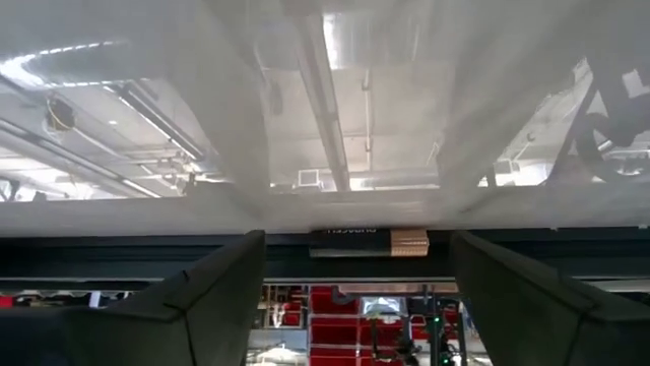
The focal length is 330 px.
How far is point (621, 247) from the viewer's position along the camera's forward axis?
0.124 m

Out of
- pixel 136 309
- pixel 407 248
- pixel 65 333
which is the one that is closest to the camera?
pixel 65 333

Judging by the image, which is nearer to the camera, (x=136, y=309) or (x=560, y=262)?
(x=136, y=309)

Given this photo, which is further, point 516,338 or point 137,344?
point 516,338

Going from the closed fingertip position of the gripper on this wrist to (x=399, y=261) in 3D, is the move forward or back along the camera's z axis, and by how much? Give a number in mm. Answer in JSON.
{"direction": "forward", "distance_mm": 21}

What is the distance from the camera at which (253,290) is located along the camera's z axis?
8.6cm

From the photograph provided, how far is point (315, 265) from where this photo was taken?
0.136 metres

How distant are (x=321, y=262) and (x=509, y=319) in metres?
0.074

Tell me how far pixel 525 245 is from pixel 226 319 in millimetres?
114

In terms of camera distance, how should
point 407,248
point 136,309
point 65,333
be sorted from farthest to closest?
point 407,248 > point 136,309 > point 65,333

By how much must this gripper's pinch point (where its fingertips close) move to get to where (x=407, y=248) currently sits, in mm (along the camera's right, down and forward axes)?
(19, 4, 12)

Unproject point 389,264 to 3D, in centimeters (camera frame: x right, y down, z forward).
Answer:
(2.4, 3.1, 13.1)

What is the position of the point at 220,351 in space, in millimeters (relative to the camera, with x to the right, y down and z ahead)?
(-23, 35, 69)

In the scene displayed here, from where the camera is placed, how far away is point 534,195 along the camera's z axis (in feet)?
0.306

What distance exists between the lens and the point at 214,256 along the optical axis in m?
0.082

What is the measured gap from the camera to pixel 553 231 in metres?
0.128

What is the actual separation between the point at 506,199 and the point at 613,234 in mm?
66

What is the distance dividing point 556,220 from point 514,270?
0.056 metres

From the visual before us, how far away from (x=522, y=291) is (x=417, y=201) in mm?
37

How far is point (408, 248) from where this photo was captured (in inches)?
4.80

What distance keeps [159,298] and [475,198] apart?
0.085 metres

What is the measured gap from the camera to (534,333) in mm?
69

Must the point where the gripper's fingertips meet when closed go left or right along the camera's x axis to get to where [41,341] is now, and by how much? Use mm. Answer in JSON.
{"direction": "left", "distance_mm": 42}

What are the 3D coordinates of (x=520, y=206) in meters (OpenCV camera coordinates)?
(0.061, 0.006, 0.103)

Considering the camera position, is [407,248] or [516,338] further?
[407,248]

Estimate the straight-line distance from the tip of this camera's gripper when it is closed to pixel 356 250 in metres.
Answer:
0.016

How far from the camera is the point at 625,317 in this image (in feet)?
0.177
